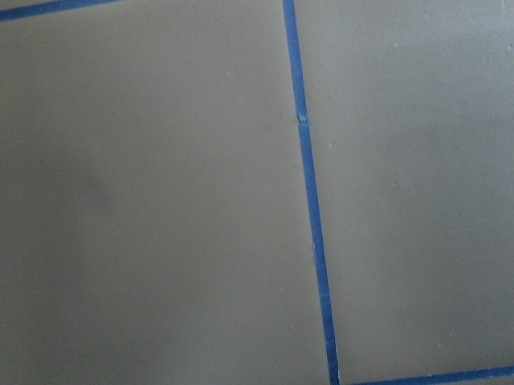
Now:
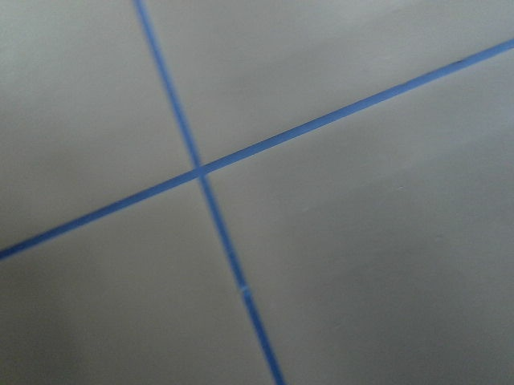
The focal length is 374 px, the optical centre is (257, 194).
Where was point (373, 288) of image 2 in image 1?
[444, 155]
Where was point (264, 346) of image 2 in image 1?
[307, 189]
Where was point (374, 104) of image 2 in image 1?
out of view
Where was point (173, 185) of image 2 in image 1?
out of view
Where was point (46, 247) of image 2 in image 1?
[81, 19]
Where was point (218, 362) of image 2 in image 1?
[253, 193]
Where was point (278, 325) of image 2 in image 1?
[328, 170]
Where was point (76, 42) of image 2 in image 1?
out of view
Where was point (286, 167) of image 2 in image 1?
out of view
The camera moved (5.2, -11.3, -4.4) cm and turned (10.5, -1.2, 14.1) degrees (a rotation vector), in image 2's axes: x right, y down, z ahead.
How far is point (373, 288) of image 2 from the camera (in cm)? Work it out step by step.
In image 1: (444, 155)
Lens distortion: small
With the camera's turn undone = (444, 155) rotated by (-10.5, 1.2, -14.1) degrees = (444, 178)
Shift in y = 178 - 288 = -110 px
Pixels from centre = 178 - 194 = -16 px
Depth = (focal length × move down - pixels from centre × move ahead) / shift = (374 × (-11.3) - (-16) × (-4.4)) / (-110) = (-4226.2 - 70.4) / (-110) = -4296.6 / (-110) = 39.1 cm
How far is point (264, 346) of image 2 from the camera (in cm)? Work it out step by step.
In image 1: (307, 189)
Lens distortion: small
With the camera's turn undone = (307, 189) rotated by (-10.5, 1.2, -14.1) degrees = (321, 244)
Shift in y = 244 - 346 = -102 px
Pixels from centre = 244 - 194 = 50 px
Depth = (focal length × move down - pixels from centre × move ahead) / shift = (374 × (-11.3) - 50 × (-4.4)) / (-102) = (-4226.2 - (-220)) / (-102) = -4006.2 / (-102) = 39.3 cm
